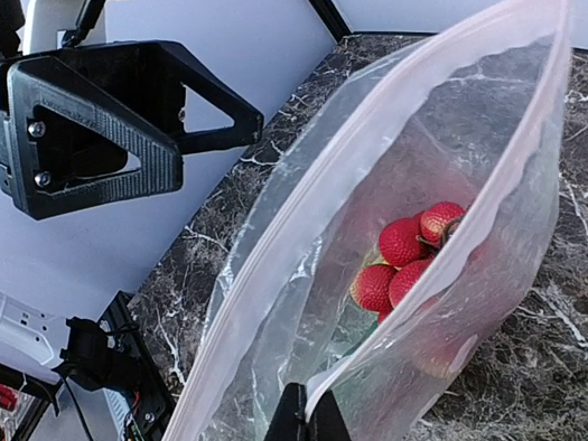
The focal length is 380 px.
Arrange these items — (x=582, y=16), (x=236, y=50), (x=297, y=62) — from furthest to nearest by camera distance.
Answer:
(x=297, y=62)
(x=236, y=50)
(x=582, y=16)

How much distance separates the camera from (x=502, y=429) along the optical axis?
10.12 inches

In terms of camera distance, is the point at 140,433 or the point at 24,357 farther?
the point at 24,357

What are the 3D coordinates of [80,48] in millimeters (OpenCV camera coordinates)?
(-99, -77, 145)

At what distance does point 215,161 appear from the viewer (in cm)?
72.9

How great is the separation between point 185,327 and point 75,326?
6.40 inches

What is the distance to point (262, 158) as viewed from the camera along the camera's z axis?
2.160 ft

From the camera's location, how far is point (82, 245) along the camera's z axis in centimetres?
63.8

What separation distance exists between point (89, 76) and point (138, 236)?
59.0cm

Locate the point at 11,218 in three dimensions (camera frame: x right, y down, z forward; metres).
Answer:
(-0.491, 0.003, 0.544)

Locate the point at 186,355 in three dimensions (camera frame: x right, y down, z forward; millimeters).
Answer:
(-153, 192, 510)

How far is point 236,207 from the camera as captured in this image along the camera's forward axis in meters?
0.625

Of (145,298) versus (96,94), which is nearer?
(96,94)

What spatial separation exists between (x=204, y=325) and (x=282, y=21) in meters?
0.589

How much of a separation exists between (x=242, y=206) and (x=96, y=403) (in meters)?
0.438

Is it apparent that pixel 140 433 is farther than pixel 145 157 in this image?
Yes

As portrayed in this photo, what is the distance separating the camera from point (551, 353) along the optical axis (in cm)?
26.5

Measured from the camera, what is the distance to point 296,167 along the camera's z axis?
571mm

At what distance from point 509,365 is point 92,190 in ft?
1.096

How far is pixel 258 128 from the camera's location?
172mm

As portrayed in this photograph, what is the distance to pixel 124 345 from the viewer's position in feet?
1.923

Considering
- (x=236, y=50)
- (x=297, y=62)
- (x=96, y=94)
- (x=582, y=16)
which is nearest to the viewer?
(x=96, y=94)

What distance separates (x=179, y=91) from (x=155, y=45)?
0.028 metres
